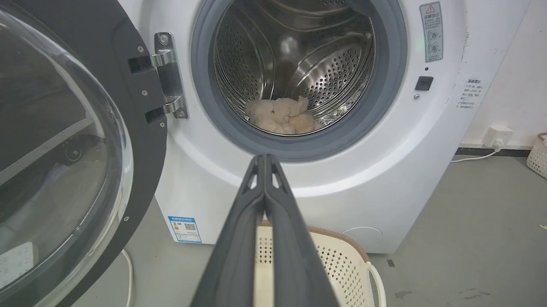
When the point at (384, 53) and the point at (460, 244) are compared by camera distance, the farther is the point at (460, 244).
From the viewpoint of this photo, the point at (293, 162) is 42.9 centimetres away.
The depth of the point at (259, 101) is 56.1 centimetres.
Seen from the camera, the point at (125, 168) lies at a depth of 23.9 centimetres.
